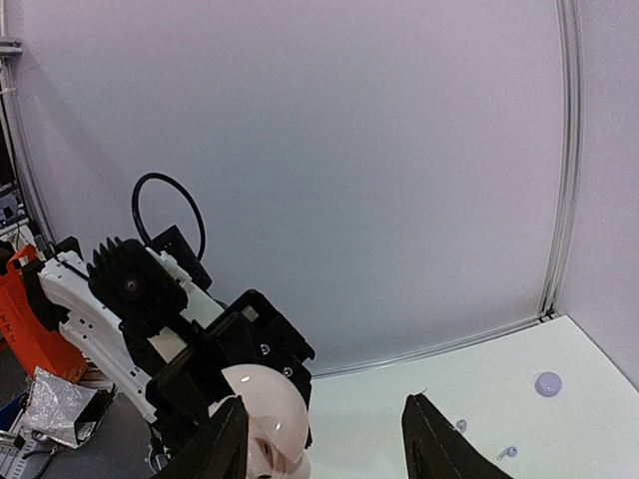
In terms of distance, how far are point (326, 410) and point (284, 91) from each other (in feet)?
1.74

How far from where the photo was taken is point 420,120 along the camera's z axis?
50.4 cm

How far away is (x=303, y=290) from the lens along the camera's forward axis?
24.14 inches

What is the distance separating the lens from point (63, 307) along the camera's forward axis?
363 mm

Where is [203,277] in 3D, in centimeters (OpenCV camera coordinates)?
(-9.6, 3.2, 26.5)

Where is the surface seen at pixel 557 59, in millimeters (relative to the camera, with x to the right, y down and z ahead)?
(440, -333, 466)

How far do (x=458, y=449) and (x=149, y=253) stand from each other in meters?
0.15

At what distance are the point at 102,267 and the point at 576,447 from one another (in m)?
0.63

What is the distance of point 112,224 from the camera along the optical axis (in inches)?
20.72

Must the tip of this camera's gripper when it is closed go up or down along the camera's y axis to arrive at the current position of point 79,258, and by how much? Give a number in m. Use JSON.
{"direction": "up", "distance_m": 0.026}

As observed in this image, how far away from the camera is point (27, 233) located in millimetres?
637

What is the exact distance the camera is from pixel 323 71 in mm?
462

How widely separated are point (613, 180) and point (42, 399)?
120.8 cm

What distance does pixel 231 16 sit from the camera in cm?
41.4

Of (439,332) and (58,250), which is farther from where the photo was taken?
(439,332)

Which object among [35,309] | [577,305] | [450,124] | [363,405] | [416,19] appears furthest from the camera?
[577,305]

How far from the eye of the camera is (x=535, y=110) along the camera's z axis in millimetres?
506

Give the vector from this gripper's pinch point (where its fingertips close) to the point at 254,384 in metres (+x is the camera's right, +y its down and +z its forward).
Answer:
(-0.024, -0.003, 0.013)

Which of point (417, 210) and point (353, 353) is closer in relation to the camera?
point (417, 210)

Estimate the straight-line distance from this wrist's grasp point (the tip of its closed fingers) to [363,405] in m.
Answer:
0.52

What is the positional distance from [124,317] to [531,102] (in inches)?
25.96

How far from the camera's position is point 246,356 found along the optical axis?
158mm

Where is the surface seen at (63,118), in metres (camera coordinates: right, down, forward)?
(-0.438, -0.204, 0.439)

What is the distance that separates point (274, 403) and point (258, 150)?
45.0 cm

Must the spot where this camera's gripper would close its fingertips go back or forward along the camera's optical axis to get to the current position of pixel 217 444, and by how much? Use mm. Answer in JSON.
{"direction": "back", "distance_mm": 24}

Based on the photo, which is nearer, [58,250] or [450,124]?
[58,250]

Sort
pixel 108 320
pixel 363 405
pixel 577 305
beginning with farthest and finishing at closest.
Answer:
pixel 577 305
pixel 363 405
pixel 108 320
